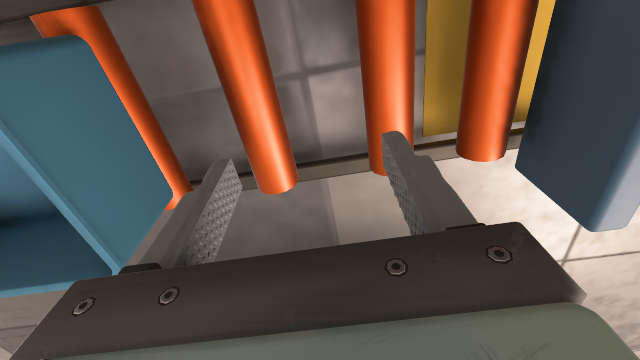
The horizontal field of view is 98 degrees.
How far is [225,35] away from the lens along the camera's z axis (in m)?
0.27

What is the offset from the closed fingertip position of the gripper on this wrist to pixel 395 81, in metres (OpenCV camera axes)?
(0.087, -0.095, 0.146)

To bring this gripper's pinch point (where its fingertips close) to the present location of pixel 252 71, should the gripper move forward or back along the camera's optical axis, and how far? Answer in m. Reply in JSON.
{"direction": "forward", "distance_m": 0.141}

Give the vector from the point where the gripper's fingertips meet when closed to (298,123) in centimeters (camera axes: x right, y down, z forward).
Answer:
(-2.8, -8.0, 29.2)

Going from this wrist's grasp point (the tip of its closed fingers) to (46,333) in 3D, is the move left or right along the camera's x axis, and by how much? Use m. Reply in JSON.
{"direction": "left", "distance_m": 0.052}

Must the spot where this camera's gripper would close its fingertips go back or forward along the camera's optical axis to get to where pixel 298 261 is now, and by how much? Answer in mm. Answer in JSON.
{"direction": "back", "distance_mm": 88}

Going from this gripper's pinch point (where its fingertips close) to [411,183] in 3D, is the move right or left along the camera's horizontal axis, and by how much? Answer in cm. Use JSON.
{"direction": "right", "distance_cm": 4.0}

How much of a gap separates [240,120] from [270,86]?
2.05 inches

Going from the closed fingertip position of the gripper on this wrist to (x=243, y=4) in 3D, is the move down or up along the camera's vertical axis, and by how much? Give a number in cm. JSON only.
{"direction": "up", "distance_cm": 15.7}

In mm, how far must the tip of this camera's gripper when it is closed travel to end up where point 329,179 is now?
352

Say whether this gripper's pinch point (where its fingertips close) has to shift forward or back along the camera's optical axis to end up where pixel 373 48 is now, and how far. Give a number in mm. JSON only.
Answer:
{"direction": "forward", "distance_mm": 133}

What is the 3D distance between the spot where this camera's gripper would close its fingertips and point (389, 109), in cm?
19.6

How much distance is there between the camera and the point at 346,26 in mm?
370

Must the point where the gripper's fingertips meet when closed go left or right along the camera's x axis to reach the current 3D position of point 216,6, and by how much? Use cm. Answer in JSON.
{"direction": "left", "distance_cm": 8.9}

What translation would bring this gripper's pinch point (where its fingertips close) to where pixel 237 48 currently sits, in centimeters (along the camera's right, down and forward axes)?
(-7.6, -12.1, 12.6)

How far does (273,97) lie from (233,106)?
46 millimetres

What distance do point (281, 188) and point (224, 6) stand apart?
0.689ft

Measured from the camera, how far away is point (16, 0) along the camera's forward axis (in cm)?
31.0

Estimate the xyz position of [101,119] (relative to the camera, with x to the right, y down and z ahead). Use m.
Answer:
(-0.211, -0.058, 0.270)

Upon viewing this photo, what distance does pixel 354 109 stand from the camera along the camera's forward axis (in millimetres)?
433
